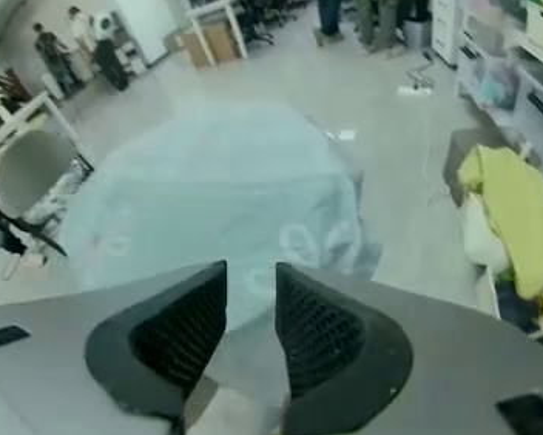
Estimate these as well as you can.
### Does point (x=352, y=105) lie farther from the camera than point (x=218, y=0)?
no

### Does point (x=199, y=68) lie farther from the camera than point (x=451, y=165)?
yes

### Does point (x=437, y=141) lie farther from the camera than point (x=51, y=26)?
no

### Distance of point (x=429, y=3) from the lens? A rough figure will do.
approximately 156 centimetres

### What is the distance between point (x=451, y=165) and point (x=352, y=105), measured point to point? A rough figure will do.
approximately 80 centimetres

